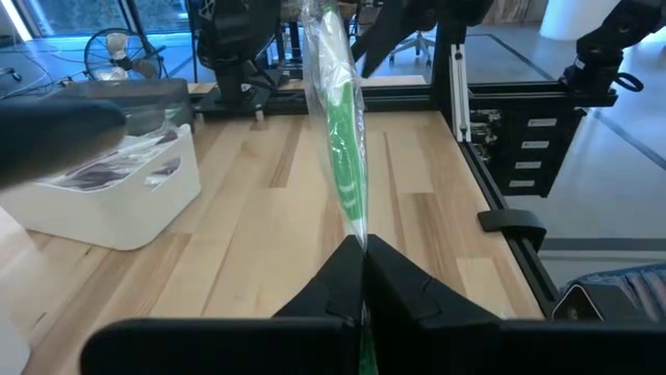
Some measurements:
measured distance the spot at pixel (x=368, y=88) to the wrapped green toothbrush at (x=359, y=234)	21.6 inches
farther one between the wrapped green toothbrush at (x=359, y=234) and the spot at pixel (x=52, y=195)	the spot at pixel (x=52, y=195)
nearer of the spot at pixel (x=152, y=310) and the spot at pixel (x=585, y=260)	the spot at pixel (x=152, y=310)
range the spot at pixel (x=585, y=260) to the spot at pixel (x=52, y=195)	65.4 inches
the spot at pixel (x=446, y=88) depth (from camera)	21.0 inches
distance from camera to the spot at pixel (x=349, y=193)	4.8 inches
